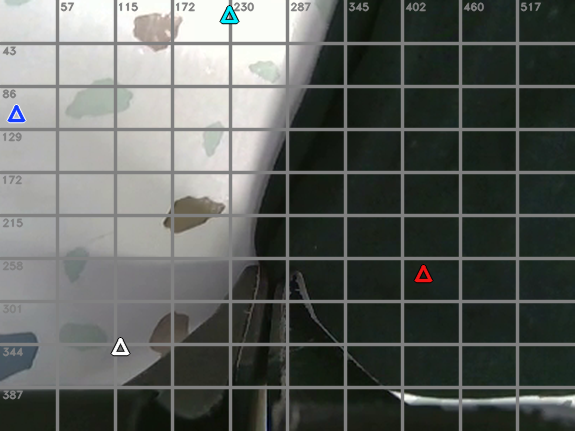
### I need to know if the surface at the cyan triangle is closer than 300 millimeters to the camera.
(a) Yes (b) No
(a) Yes

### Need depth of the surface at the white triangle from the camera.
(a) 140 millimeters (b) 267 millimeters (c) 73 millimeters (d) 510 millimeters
(a) 140 millimeters

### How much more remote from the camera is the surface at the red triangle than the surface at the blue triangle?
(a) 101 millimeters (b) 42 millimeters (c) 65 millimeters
(c) 65 millimeters

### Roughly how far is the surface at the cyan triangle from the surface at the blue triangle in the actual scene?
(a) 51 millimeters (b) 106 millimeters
(a) 51 millimeters

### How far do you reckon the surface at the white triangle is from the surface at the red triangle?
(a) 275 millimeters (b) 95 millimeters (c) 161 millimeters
(b) 95 millimeters

